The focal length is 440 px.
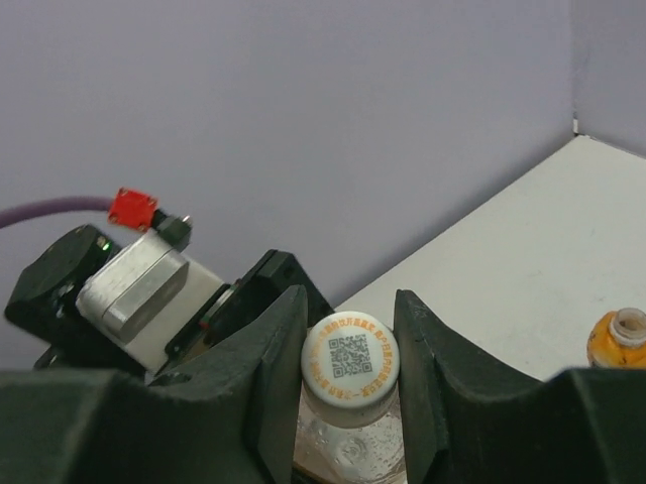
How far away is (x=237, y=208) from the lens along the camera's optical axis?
62.5 cm

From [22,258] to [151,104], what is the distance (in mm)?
247

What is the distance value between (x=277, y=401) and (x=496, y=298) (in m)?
0.642

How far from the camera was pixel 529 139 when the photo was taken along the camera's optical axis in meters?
0.799

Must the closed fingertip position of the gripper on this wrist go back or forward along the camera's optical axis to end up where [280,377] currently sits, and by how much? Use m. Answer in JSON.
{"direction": "back", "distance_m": 0.052}

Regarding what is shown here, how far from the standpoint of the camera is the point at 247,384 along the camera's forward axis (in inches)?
2.80

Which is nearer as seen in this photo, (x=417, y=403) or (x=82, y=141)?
(x=417, y=403)

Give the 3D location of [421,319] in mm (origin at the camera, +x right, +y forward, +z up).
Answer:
(25, 110, -20)

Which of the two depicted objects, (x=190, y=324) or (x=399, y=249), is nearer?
(x=190, y=324)

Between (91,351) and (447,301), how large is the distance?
1.802ft

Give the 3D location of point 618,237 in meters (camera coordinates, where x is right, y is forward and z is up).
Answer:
(0.464, 0.648, 0.007)

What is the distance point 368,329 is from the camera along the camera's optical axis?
0.132 m

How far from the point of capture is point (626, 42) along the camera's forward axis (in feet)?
2.091

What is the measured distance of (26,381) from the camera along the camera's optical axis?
0.116 feet

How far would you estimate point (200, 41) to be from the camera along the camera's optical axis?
503 millimetres

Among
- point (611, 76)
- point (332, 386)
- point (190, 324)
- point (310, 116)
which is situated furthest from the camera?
point (611, 76)

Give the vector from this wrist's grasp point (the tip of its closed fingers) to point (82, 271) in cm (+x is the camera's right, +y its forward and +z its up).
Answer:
(-14.3, 10.4, 0.1)

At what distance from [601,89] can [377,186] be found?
0.444 meters

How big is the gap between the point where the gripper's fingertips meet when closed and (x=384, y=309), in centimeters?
61.4

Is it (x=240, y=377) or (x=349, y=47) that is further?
(x=349, y=47)

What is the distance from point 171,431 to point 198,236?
1.953 feet

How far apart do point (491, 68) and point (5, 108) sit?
0.647 meters

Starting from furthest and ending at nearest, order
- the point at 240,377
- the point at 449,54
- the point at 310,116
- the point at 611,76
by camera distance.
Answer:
1. the point at 611,76
2. the point at 449,54
3. the point at 310,116
4. the point at 240,377

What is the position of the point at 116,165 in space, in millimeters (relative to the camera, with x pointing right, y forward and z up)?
(-242, 536, 90)

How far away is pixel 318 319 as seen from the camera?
26.0 cm

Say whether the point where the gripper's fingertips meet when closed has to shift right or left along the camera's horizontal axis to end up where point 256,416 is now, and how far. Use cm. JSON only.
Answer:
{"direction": "left", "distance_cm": 2.1}

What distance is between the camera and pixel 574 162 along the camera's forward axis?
0.789 metres
